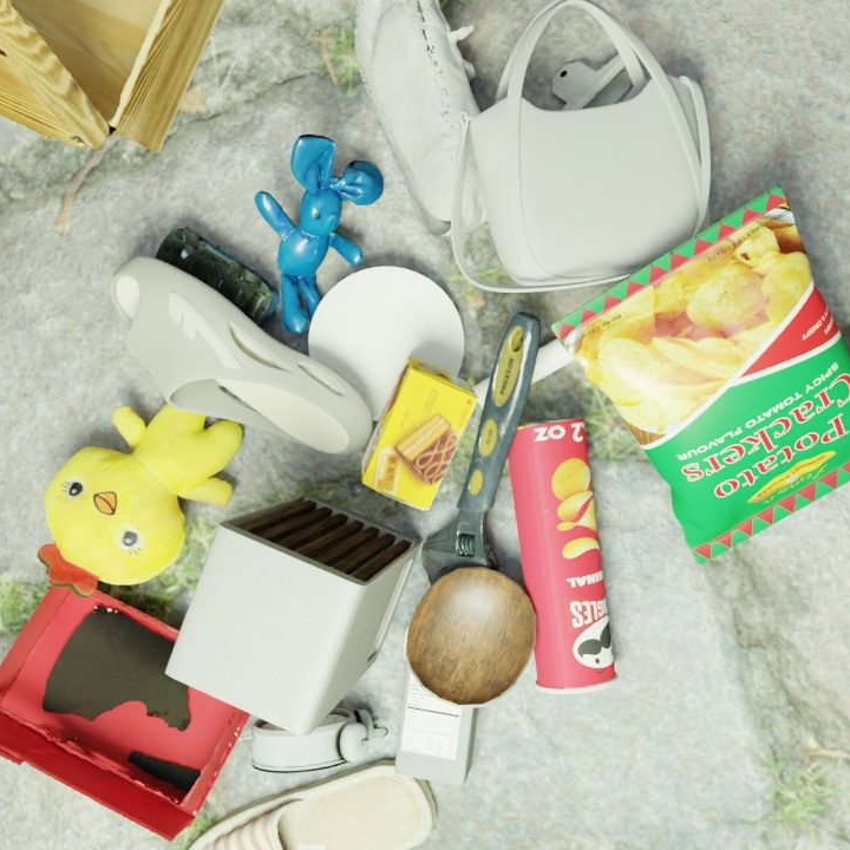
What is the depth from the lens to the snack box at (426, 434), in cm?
91.0
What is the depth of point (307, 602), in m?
0.807
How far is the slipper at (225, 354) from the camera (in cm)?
92.8
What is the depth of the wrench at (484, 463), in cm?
89.6
